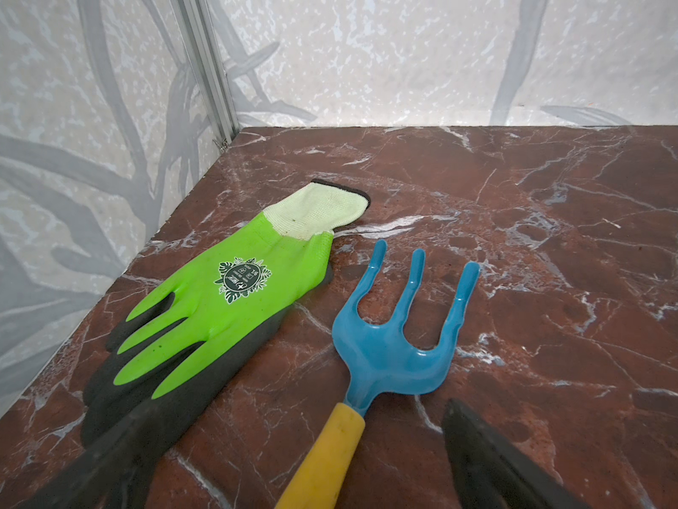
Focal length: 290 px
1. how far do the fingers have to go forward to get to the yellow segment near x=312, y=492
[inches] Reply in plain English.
Along the tool axis, the yellow segment near x=312, y=492 sits beyond the tool tip by 0.3 in.
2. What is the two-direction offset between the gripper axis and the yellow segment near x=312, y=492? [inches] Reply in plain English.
To center the yellow segment near x=312, y=492 on the tool axis, the gripper moves 0.2 in to the right and 2.3 in down.
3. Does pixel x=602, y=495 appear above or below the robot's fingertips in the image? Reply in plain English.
Pixel x=602, y=495 appears below the robot's fingertips in the image.
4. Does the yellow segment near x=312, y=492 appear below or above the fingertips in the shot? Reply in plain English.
In the shot, the yellow segment near x=312, y=492 is below the fingertips.
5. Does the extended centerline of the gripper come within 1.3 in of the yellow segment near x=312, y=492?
no
